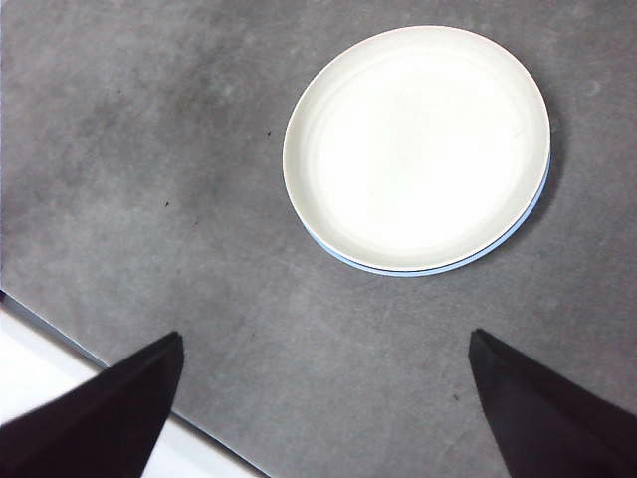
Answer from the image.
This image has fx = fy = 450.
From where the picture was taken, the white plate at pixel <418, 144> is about 38.1 centimetres away.
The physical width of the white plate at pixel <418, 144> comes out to 21.0 centimetres.
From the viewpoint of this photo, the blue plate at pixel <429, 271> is 32.4 centimetres away.
